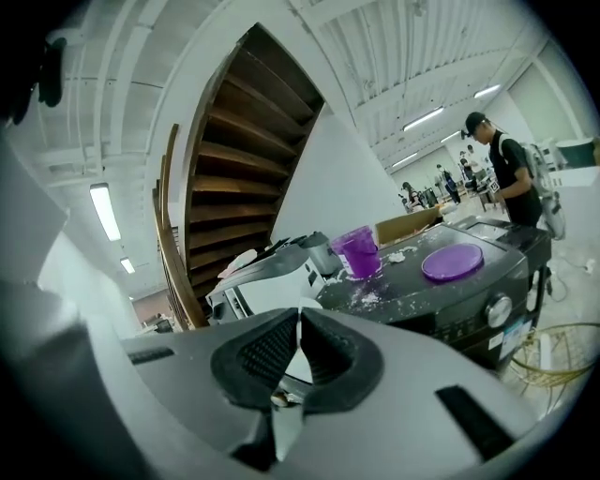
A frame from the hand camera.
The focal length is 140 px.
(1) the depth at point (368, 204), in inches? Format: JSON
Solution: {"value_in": 58.8}
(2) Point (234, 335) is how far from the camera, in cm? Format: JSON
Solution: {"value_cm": 6.0}
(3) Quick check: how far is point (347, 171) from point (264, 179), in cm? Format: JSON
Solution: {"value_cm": 97.6}
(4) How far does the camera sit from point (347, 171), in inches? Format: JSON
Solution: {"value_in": 59.6}
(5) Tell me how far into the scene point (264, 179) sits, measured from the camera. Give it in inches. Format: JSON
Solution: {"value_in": 62.3}
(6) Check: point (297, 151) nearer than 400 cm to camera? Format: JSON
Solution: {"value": true}
